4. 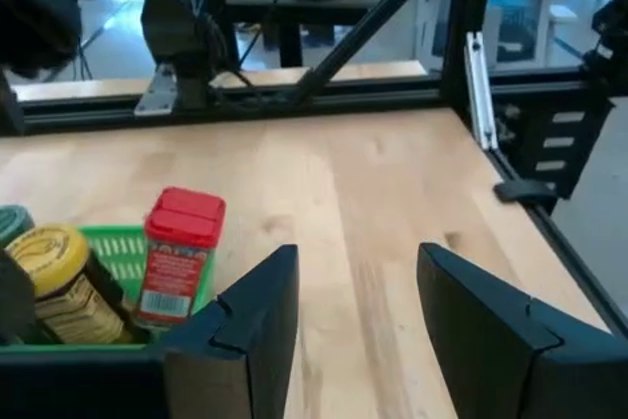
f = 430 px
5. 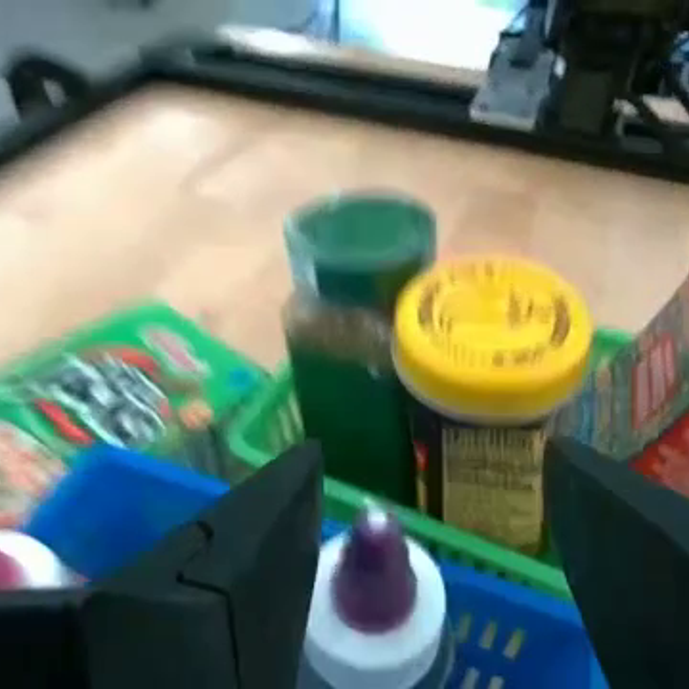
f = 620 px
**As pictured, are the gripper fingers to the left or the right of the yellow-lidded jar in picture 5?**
Left

